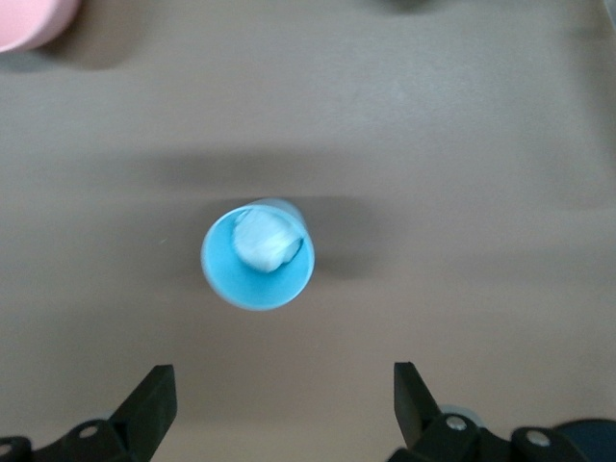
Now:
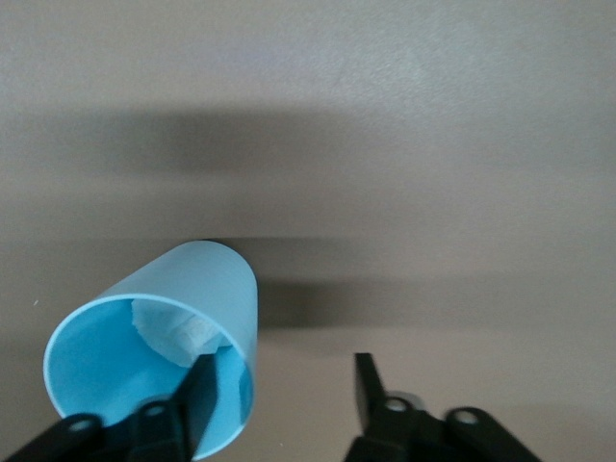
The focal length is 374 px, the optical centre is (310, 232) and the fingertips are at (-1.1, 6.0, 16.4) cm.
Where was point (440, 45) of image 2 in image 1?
[413, 78]
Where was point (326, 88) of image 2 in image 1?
[347, 104]
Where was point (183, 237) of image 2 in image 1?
[259, 196]
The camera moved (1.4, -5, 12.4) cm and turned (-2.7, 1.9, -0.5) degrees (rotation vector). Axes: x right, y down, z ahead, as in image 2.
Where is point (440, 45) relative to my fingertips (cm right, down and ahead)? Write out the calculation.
Match in image 1: (413, 78)
Lens distortion: small
With the camera's turn undone = (413, 78) rotated by (2.7, -1.9, 0.5) degrees = (403, 59)
Shift in x = 403 - 440 = -37 px
Pixels from centre = 403 - 310 = 93 px
Depth = (focal length · move right - pixels from centre · move ahead) / shift = (374 · 1.4 - 93 · 12.4) / (-37) = (523.6 - 1153.2) / (-37) = -629.6 / (-37) = 17.0 cm
Right of the camera = (x - centre x) · depth / focal length = (440 - 310) · 17.0 / 374 = 5.9 cm
Down from the camera = (y - centre y) · depth / focal length = (45 - 232) · 17.0 / 374 = -8.5 cm
Offset = (right, down, depth) - fingertips = (5.9, -8.5, 17.0) - (-1.1, 6.0, 16.4) = (7.0, -14.5, 0.6) cm
Between the fingers? no
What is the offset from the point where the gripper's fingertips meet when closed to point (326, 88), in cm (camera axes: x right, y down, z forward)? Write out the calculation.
Match in image 1: (347, 104)
Lens distortion: small, but the parallax is too slight for a reliable depth
Estimated depth ≈ 18.1 cm
Right of the camera = (x - centre x) · depth / focal length = (326 - 310) · 18.1 / 374 = 0.8 cm
Down from the camera = (y - centre y) · depth / focal length = (88 - 232) · 18.1 / 374 = -7.0 cm
Offset = (right, down, depth) - fingertips = (0.8, -7.0, 18.1) - (-1.1, 6.0, 16.4) = (1.9, -13.0, 1.7) cm
Between the fingers? no
